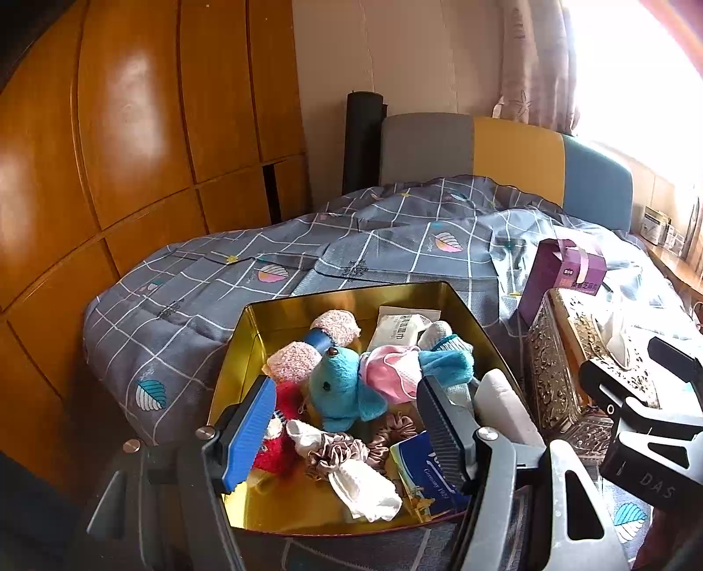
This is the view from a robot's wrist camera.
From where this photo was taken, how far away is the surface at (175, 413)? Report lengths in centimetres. About 26.4 centimeters
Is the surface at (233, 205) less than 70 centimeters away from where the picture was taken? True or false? False
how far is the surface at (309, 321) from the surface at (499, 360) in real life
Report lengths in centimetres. About 24.6 centimeters
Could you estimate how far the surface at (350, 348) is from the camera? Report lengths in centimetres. About 33.1 centimeters
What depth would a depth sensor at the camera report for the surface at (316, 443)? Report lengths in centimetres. About 18.7 centimeters
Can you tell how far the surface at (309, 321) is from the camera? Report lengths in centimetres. About 36.9 centimeters
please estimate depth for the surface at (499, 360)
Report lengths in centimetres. About 23.3 centimeters
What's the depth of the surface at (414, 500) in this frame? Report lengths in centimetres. About 15.7 centimeters
